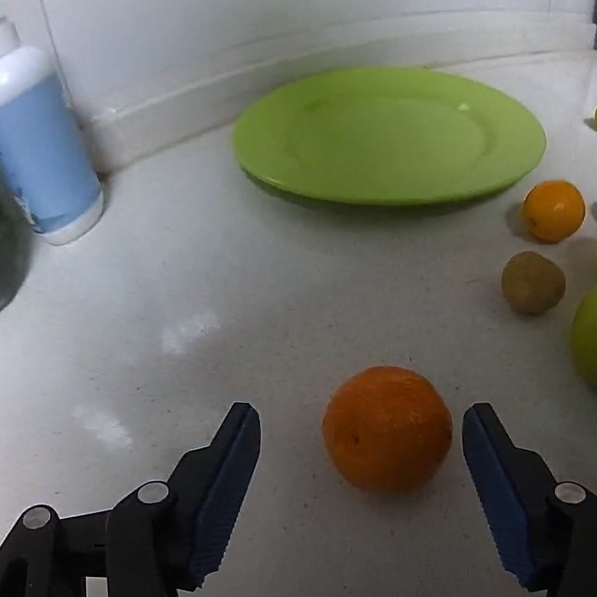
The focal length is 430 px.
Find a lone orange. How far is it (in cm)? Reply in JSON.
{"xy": [387, 437], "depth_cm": 11.2}
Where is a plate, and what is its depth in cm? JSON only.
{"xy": [296, 182], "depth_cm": 22.1}
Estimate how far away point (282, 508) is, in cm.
13.1
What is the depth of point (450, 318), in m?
0.18
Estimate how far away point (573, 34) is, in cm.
48.2
